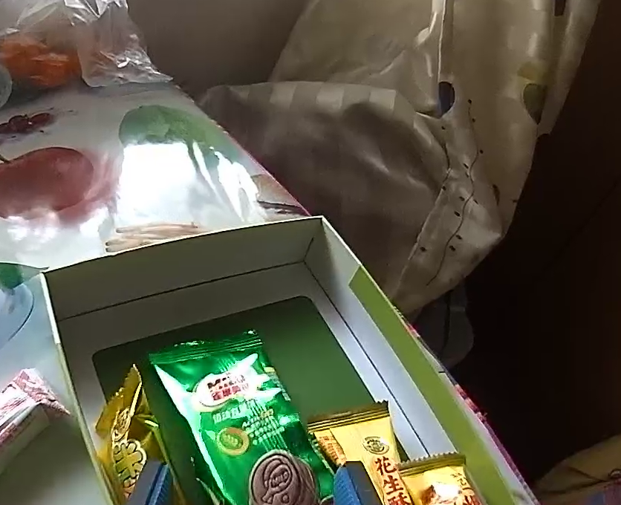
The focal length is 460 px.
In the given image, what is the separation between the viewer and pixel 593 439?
0.73m

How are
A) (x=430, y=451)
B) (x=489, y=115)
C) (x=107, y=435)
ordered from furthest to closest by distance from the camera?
1. (x=489, y=115)
2. (x=430, y=451)
3. (x=107, y=435)

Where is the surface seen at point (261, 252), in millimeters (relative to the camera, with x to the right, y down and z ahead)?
(-26, 0, 241)

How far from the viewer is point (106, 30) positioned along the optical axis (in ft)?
0.98

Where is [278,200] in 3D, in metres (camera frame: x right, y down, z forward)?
(-0.021, -0.035, 0.310)

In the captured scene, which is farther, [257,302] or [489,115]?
[489,115]

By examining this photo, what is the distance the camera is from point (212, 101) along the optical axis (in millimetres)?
577

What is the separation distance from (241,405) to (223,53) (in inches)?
21.04

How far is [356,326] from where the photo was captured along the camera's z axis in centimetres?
23.8

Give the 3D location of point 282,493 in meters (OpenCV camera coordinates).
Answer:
(-0.008, 0.082, 0.142)

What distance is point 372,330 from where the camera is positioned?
22.8 centimetres

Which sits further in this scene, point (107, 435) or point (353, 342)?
point (353, 342)

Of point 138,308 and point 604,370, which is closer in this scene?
point 138,308

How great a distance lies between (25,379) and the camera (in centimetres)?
15.9

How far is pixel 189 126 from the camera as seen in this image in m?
0.35

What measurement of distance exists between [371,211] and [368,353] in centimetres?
34.5

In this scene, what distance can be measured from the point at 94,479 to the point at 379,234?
460 mm

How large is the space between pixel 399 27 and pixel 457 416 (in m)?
0.55

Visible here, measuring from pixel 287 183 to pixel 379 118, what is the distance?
13.9cm

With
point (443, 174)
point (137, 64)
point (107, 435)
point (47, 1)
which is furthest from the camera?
point (443, 174)

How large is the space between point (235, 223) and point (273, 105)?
32.3cm

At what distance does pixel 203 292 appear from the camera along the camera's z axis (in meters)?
0.23

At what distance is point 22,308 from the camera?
0.19 metres
